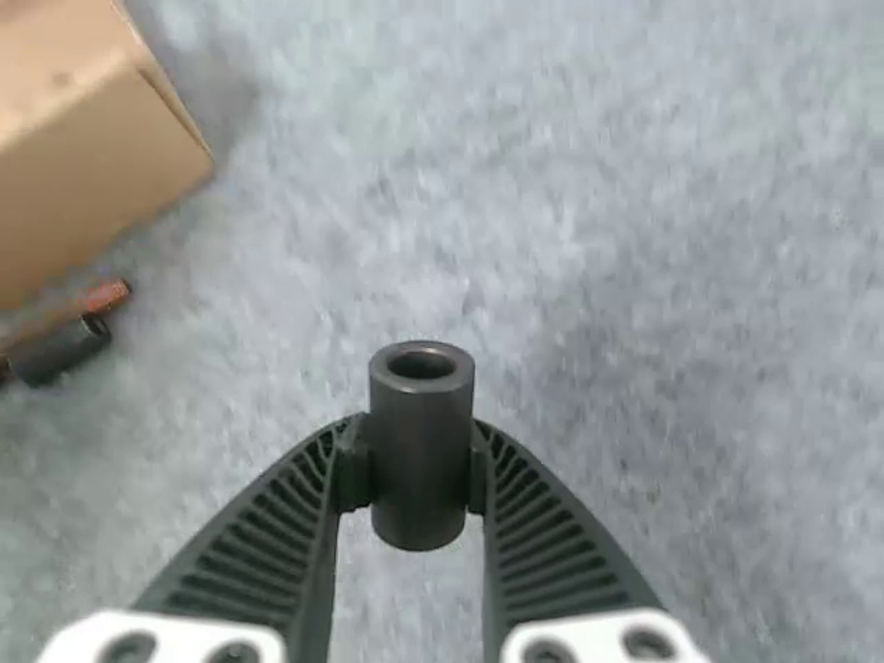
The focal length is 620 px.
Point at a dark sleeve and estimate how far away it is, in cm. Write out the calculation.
Location: (421, 438)
Endpoints: (407, 550), (423, 339)
Size in pixels = sqrt((423 - 407)**2 + (550 - 339)**2) = 212 px
Real size ~ 4.2 cm
Depth = focal length * real size / size in pixels = 620 * 4.2 / 212 = 12.3 cm
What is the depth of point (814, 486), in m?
0.205
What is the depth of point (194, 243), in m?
0.278
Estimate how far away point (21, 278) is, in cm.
26.9
